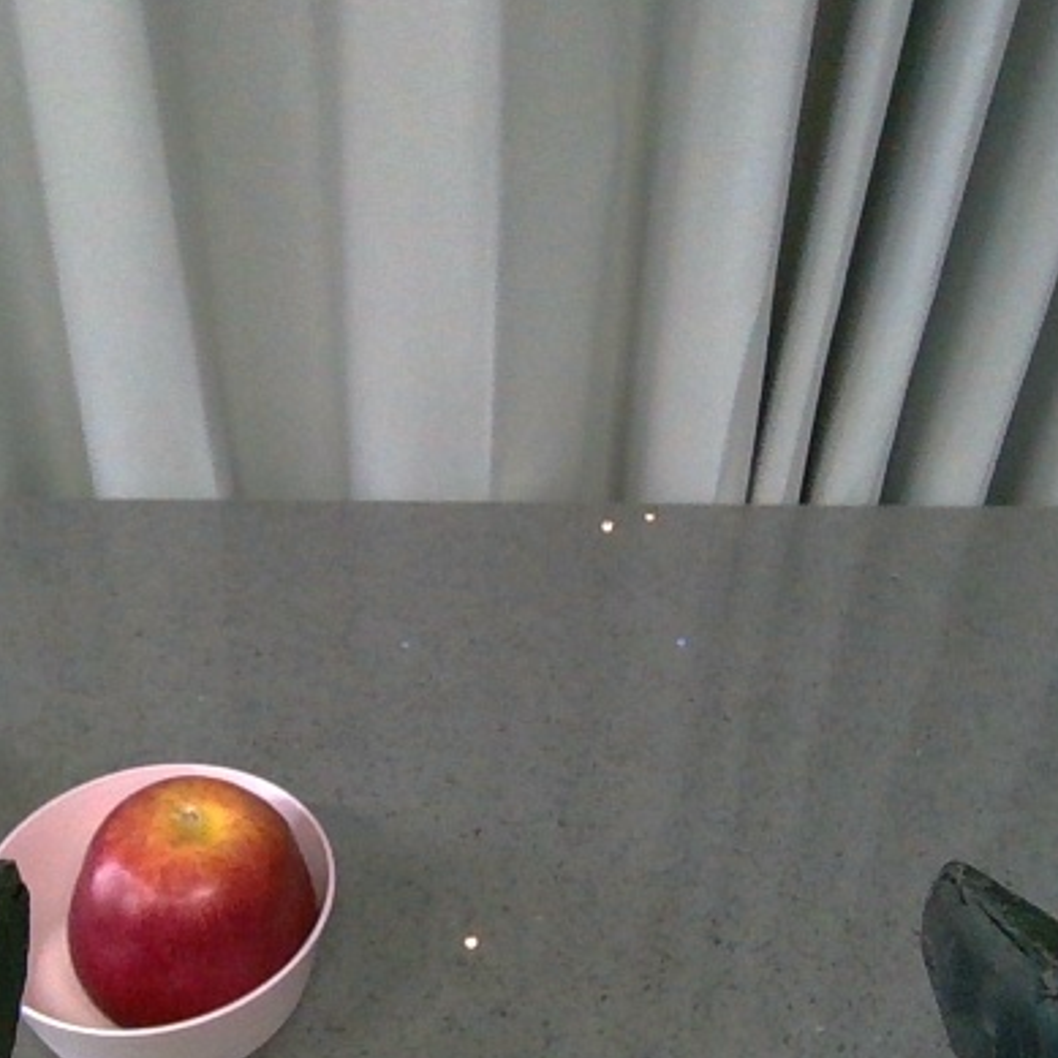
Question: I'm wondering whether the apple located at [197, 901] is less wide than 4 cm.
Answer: No.

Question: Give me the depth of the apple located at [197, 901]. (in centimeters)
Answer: 34

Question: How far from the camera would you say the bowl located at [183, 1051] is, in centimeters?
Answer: 34

